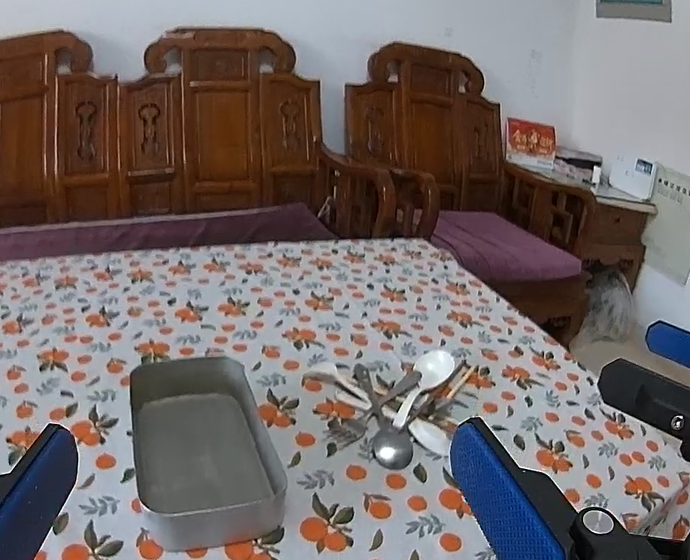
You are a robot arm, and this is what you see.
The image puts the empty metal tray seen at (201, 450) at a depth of 16.8 inches.
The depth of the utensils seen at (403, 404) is 20.1 inches.
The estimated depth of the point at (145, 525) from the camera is 13.2 inches.
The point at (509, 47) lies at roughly 71.8 inches from the camera.
